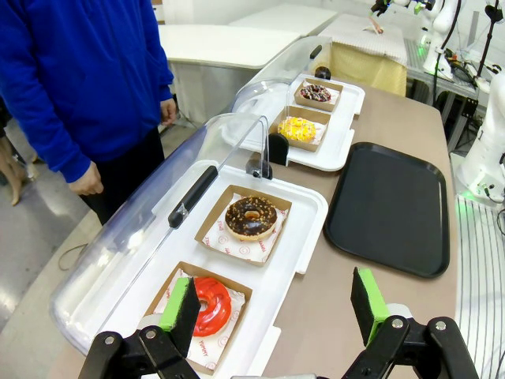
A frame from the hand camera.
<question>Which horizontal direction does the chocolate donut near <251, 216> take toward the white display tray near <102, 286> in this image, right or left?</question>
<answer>left</answer>
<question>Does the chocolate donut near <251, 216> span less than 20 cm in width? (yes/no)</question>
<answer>Yes.</answer>
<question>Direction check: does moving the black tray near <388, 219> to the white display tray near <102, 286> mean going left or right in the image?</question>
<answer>left</answer>
